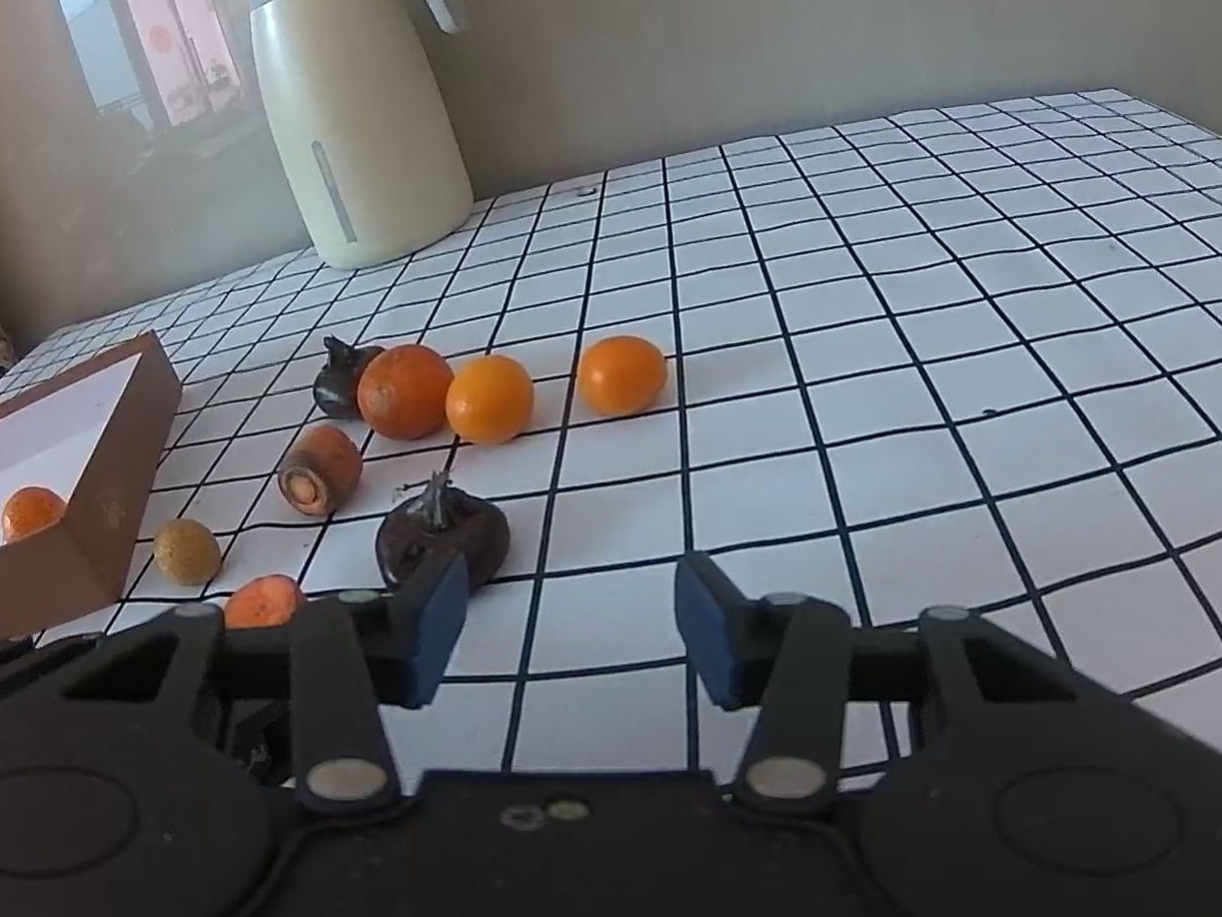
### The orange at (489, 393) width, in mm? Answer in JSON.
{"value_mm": 34}

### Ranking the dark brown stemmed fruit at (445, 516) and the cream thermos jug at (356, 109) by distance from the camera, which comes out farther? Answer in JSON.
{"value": "cream thermos jug"}

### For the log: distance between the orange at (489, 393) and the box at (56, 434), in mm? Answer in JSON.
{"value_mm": 351}

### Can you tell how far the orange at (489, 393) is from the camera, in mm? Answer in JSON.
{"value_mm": 287}

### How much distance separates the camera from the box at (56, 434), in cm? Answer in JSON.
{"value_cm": 42.4}

